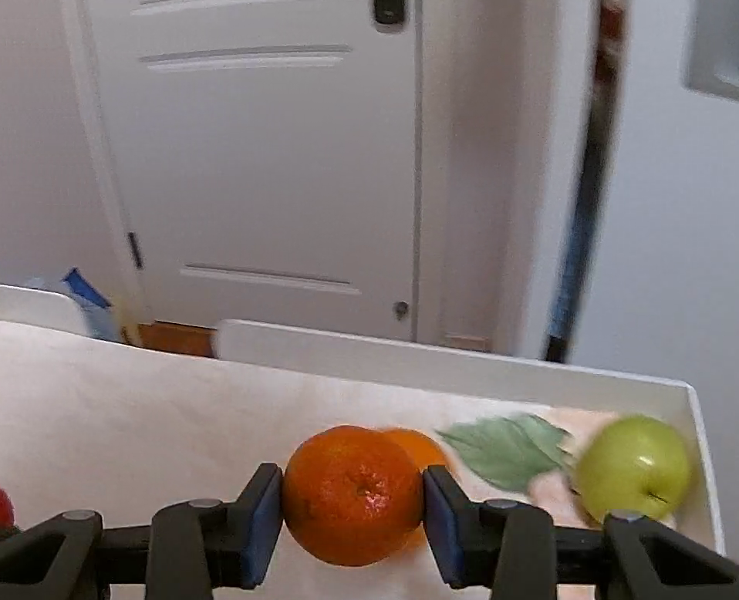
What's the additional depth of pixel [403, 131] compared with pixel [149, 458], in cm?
~84.5 centimetres
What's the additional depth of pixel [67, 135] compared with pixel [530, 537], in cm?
~112.9 centimetres
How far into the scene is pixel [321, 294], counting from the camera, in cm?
~141.9 centimetres
